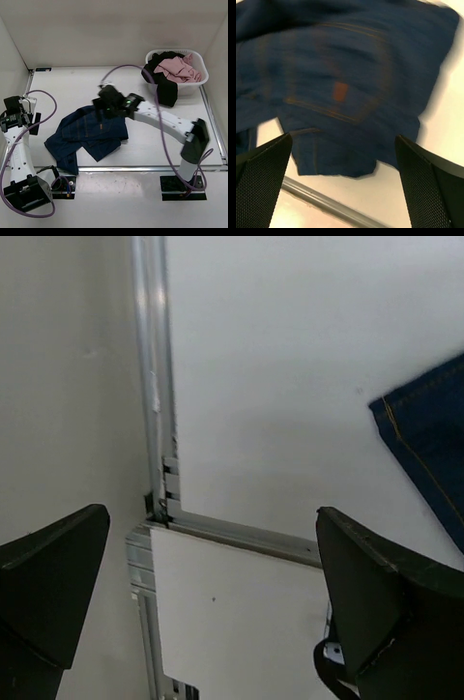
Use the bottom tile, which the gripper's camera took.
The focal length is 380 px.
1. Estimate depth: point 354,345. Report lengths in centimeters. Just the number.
26.4
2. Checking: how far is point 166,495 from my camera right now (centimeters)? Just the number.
40.9
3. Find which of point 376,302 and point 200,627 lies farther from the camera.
point 200,627
